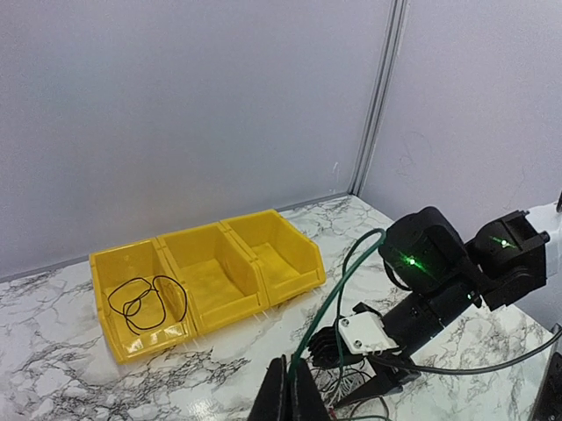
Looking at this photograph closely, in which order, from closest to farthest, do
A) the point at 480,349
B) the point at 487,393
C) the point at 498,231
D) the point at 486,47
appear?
the point at 498,231, the point at 487,393, the point at 480,349, the point at 486,47

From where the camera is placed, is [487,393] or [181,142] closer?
[487,393]

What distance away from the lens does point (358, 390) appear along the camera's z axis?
27.0 centimetres

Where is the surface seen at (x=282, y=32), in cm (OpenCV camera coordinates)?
(-0.8, -37.8, 53.1)

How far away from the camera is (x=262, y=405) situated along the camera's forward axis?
0.064 metres

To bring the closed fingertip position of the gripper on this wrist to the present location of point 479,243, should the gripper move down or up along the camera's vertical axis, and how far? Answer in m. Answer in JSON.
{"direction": "up", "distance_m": 0.025}

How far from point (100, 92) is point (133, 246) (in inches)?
10.34

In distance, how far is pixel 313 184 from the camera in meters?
0.824

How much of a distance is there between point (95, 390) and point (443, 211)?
0.836m

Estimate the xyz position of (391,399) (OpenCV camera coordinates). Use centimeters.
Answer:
(14.8, 25.8, 34.6)

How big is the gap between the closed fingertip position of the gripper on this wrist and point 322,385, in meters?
0.327

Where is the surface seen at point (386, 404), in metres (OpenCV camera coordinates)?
(0.139, 0.261, 0.338)

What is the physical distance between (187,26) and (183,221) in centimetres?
39.9

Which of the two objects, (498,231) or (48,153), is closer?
(498,231)

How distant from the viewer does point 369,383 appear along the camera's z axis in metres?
0.263

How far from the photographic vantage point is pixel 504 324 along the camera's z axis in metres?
0.480

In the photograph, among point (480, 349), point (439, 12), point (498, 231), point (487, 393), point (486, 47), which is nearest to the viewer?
point (498, 231)

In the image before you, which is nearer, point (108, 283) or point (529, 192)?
point (108, 283)

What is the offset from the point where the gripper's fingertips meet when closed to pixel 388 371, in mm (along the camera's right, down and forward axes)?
(101, 101, 163)

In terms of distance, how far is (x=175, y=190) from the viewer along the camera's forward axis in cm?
57.6

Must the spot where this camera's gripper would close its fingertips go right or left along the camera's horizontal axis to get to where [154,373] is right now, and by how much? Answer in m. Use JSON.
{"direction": "left", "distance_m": 0.178}

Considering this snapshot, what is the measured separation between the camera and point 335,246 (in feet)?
2.144

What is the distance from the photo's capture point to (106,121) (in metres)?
0.423

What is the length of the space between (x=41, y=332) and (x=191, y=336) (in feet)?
0.843

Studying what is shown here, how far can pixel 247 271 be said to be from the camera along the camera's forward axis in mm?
456

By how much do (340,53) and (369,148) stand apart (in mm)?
315

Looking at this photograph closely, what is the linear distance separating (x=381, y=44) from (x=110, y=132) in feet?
2.336
